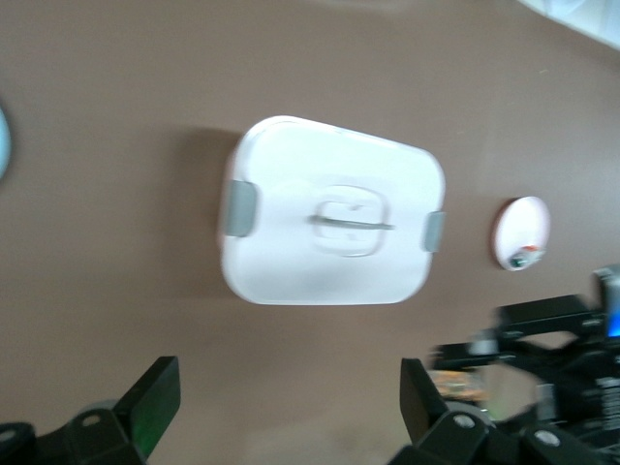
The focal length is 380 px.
- farther-by the box at (329, 213) vs the switch at (455, 383): 19.6cm.
- foreground pick, point (436, 223) vs point (406, 402): Point (406, 402).
- the box at (329, 213) → point (436, 223) length: 19.5cm.
- depth at point (43, 239): 48.6cm.
- point (42, 72) range from camera: 45.4cm.
- Euclidean point (406, 402)–the switch at (455, 383): 18.7cm.
